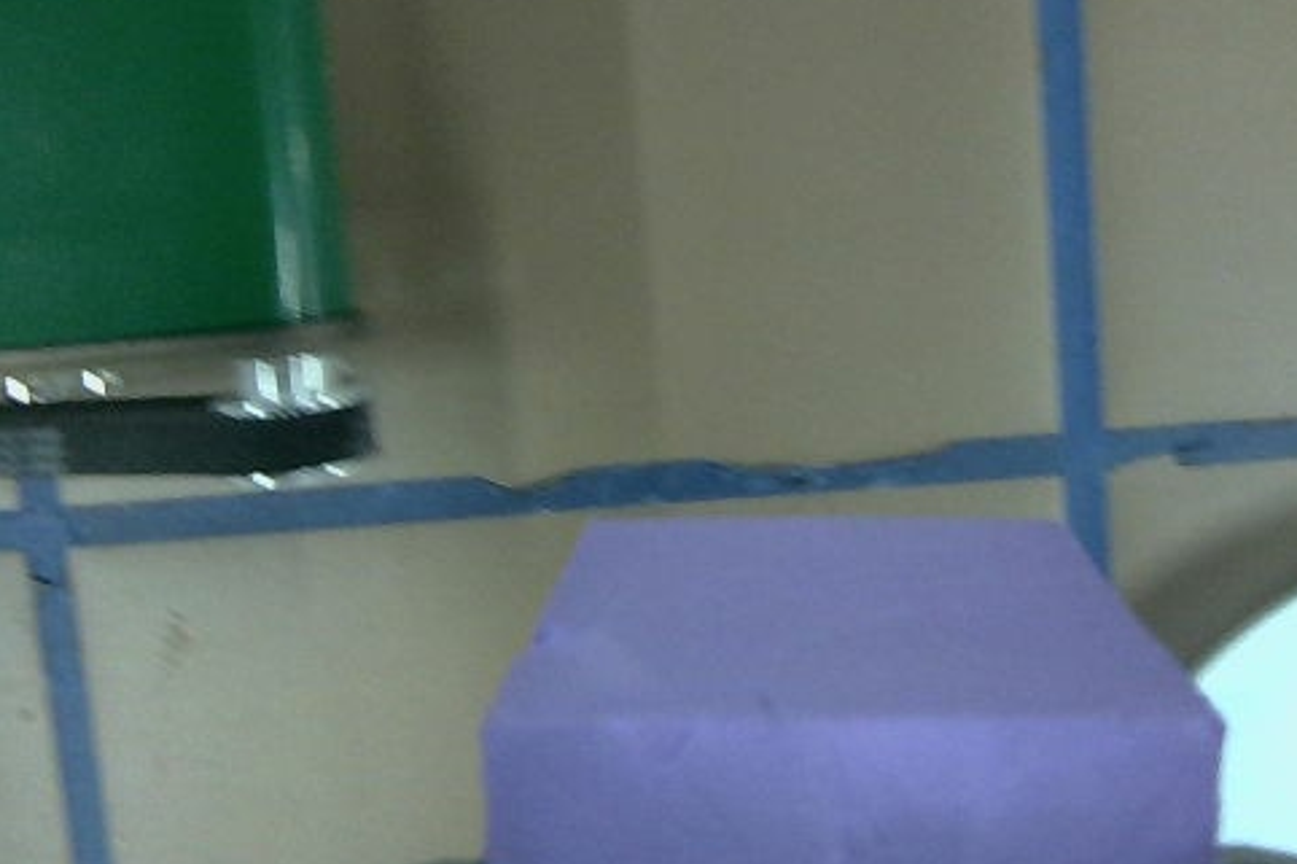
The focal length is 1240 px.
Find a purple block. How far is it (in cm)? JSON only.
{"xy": [848, 771], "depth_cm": 11.1}
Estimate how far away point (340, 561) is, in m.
0.320
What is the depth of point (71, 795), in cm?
33.3
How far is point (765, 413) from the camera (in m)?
0.309
